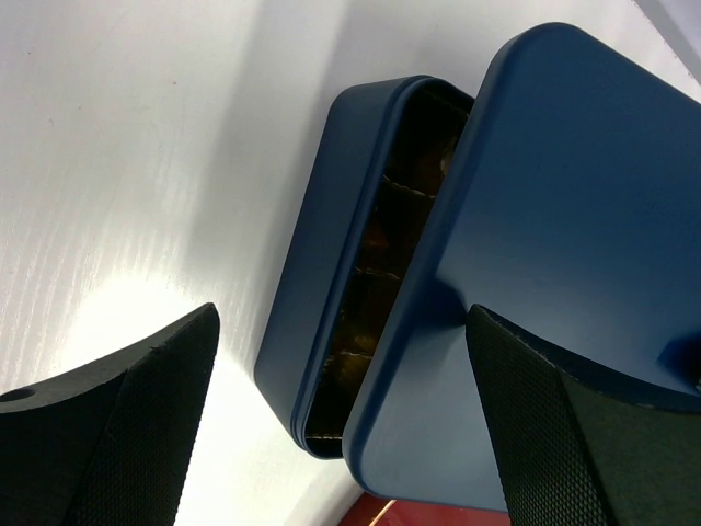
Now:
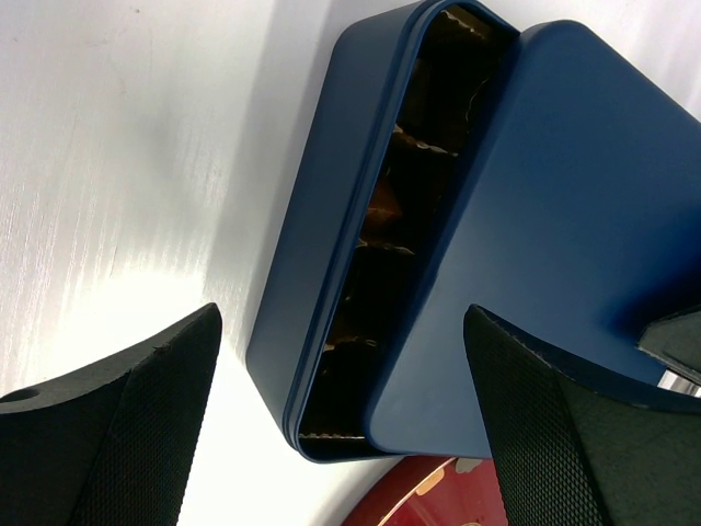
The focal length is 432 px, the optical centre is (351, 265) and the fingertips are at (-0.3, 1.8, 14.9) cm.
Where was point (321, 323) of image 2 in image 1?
[324, 337]
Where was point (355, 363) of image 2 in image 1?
[354, 373]
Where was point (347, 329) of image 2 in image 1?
[346, 344]
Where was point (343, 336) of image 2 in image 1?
[343, 350]
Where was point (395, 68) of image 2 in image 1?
[383, 132]
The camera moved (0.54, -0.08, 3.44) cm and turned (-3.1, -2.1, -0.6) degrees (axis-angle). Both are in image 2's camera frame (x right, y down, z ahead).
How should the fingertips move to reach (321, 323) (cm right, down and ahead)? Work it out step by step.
In image 1: (324, 337)
Lens distortion: small
Without the rotation = (324, 337) rotated by (3.1, 2.1, 0.6) degrees = (339, 313)
Disparity in x = 339 - 321 = 18 px
Pixels from centre = 339 - 351 = -12 px
Depth = (focal length × move right - pixels from centre × move ahead) / disparity = (432 × 0.54 - (-12) × 3.44) / 18 = (233.28 - (-41.28)) / 18 = 274.56 / 18 = 15.3 cm
Right of the camera = (x - centre x) × depth / focal length = (321 - 351) × 15.3 / 432 = -1.1 cm
Down from the camera = (y - centre y) × depth / focal length = (323 - 265) × 15.3 / 432 = 2.1 cm
Offset = (right, down, depth) - fingertips = (-1.1, 2.1, 15.3) - (-0.3, 1.8, 14.9) = (-0.8, 0.3, 0.4) cm
Between the fingers? yes
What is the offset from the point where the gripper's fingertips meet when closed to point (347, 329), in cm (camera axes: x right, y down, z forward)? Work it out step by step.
In image 1: (346, 344)
Lens distortion: small, but the point shifts too little to triangulate reliably
Depth ≈ 17.7 cm
Right of the camera = (x - centre x) × depth / focal length = (347 - 351) × 17.7 / 432 = -0.2 cm
Down from the camera = (y - centre y) × depth / focal length = (329 - 265) × 17.7 / 432 = 2.6 cm
Offset = (right, down, depth) - fingertips = (-0.2, 2.6, 17.7) - (-0.3, 1.8, 14.9) = (0.1, 0.8, 2.8) cm
Between the fingers? no
